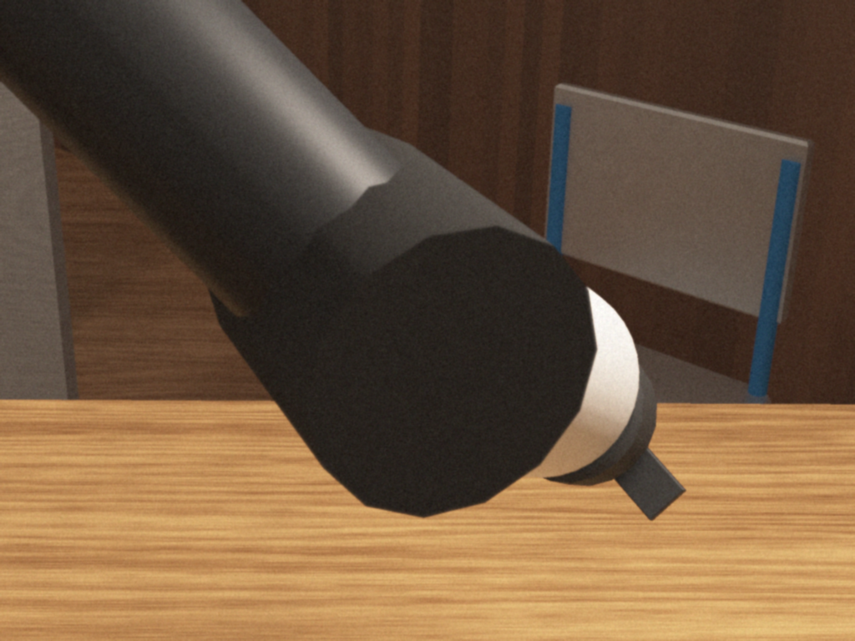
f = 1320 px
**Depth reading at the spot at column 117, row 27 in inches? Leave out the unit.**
12.2

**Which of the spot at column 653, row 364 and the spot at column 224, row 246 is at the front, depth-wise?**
spot at column 224, row 246

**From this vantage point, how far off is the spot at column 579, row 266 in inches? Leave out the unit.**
121.6

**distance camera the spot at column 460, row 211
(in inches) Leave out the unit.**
12.1

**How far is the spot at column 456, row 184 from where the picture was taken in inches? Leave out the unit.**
13.2

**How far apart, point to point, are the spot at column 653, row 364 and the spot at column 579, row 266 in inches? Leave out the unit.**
42.2

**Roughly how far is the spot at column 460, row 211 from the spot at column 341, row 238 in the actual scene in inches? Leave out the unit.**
1.1

